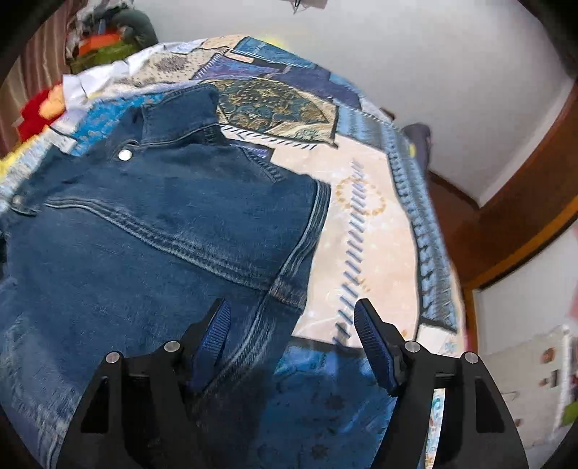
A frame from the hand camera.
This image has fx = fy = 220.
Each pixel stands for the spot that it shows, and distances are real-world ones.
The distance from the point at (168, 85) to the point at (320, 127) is 0.301 meters.
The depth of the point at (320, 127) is 0.302 meters.
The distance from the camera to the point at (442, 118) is 1.103 meters.
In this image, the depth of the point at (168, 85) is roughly 0.290 meters.
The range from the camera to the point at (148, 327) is 0.091 meters.
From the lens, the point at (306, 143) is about 0.261 meters away.
